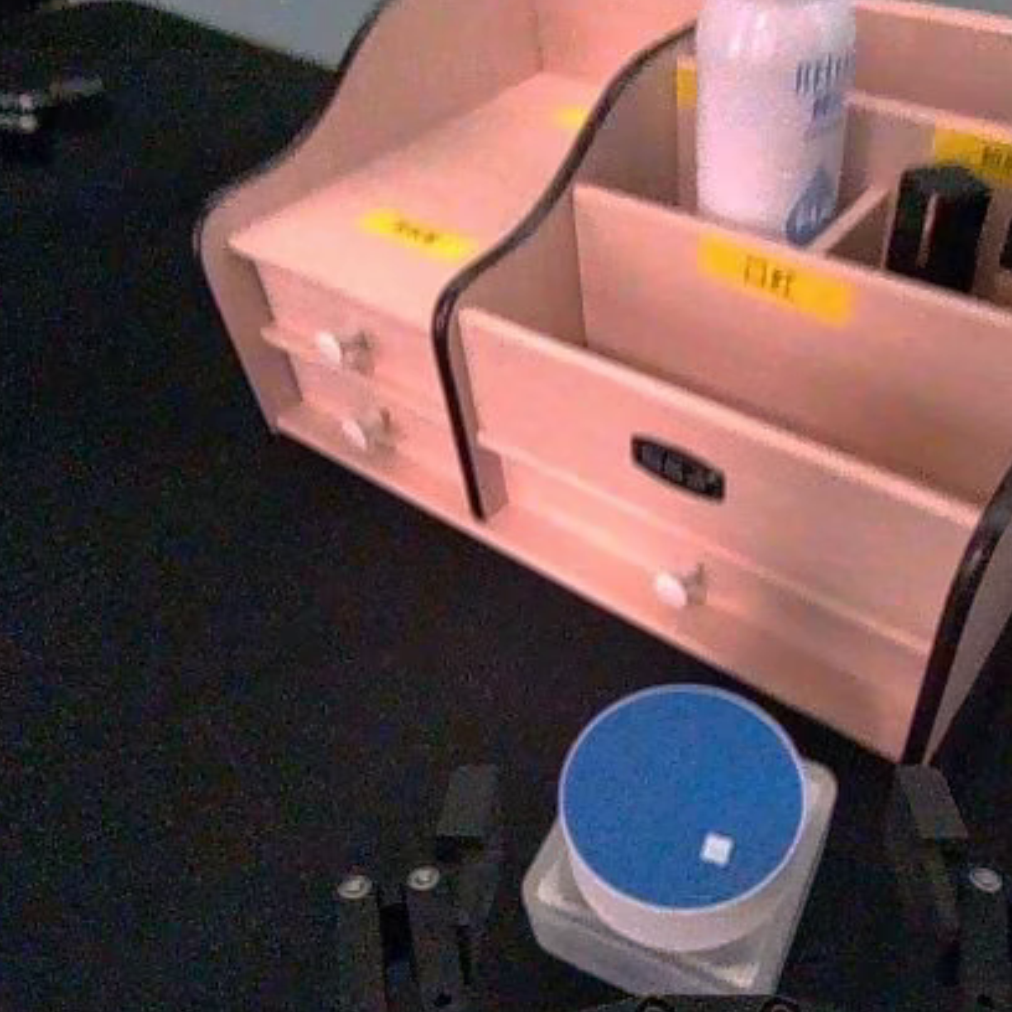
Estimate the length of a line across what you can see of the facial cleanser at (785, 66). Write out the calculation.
Physical size ≈ 4.2 cm
Endpoints: (697, 65), (851, 68)
Size in the image = √((851 - 697)² + (68 - 65)²) = 154 px
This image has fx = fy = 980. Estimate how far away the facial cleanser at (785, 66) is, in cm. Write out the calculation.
Distance from the camera = focal length × physical size / size in the image = 980 × 4.2 / 154 = 26.7 cm
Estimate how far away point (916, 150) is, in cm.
29.6
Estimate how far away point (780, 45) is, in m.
0.25
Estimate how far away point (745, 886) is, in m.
0.19
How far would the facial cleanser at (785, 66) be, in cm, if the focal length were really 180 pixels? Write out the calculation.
Distance from the camera = focal length × physical size / size in the image = 180 × 4.2 / 154 = 4.9 cm
